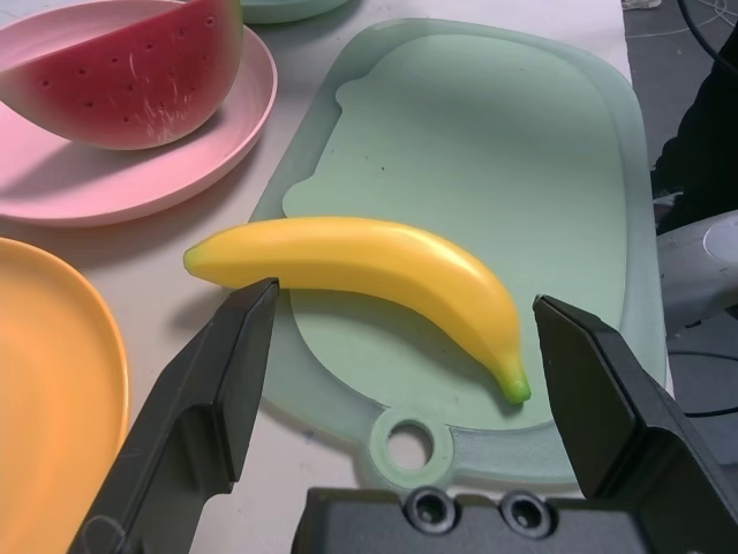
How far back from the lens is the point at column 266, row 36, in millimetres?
351mm.
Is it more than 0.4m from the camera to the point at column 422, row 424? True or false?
false
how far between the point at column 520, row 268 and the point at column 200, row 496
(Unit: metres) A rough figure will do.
My estimate is 0.19m.
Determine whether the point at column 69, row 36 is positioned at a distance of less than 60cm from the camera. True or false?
true
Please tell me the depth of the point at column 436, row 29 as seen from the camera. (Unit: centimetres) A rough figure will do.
Maybe 37cm.
